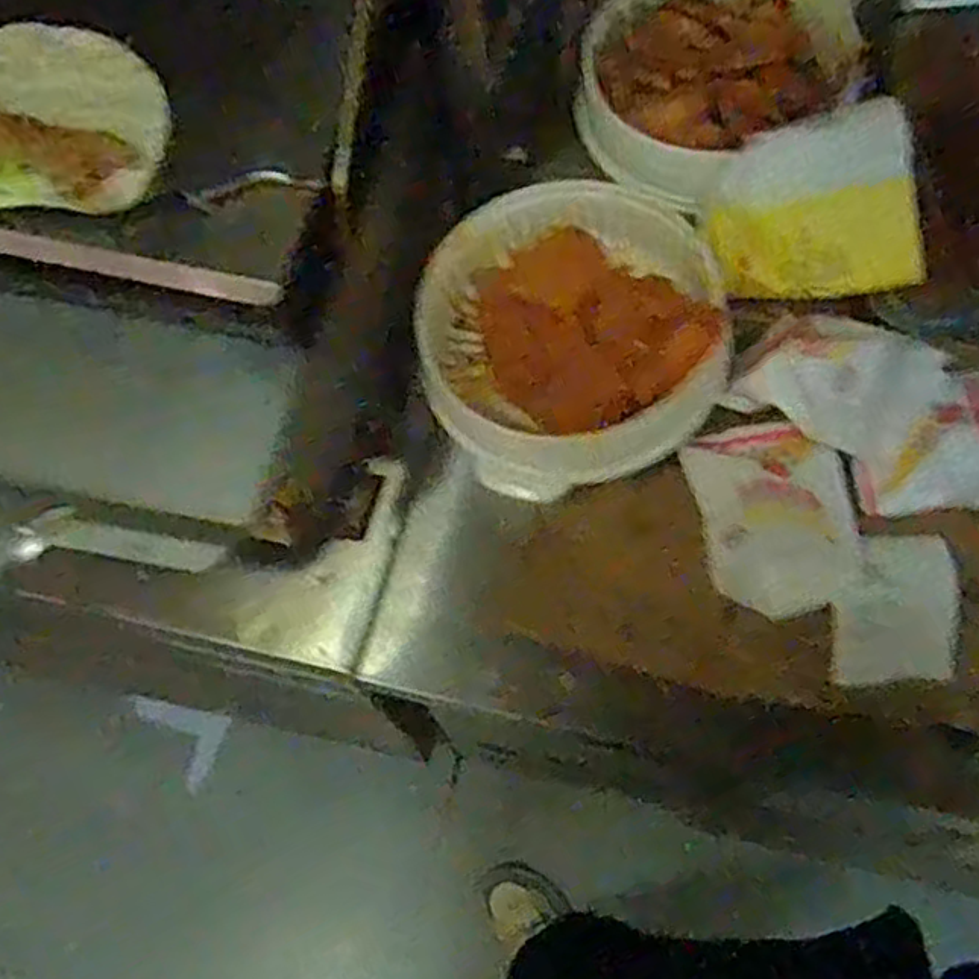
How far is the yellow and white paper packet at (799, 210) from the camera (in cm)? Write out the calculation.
Opposite edges: (699, 217), (919, 217)
Physical size ≈ 15.3 cm
Size in the image = 919 − 699 = 220 px
Focal length ≈ 900 px
Distance from the camera = focal length × physical size / size in the image = 900 × 15.3 / 220 = 62.6 cm
